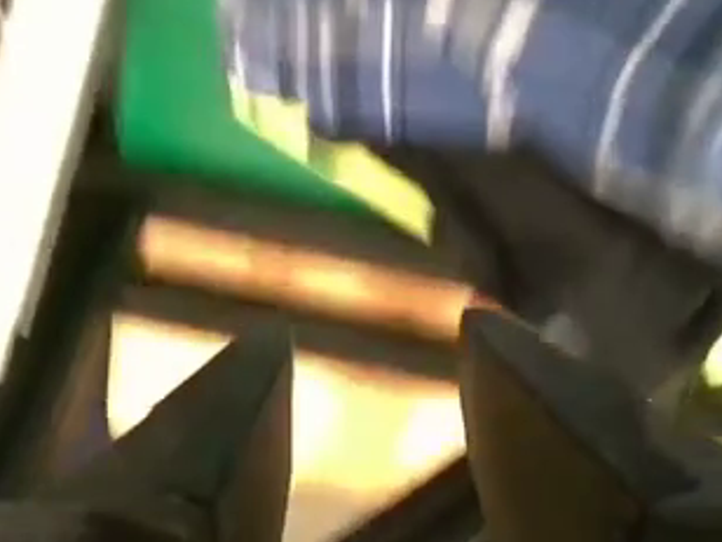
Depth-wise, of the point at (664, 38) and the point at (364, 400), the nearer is the point at (664, 38).
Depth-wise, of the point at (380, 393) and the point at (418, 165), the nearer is the point at (418, 165).
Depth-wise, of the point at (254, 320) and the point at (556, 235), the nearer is the point at (556, 235).
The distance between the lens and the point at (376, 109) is 18.7 cm.
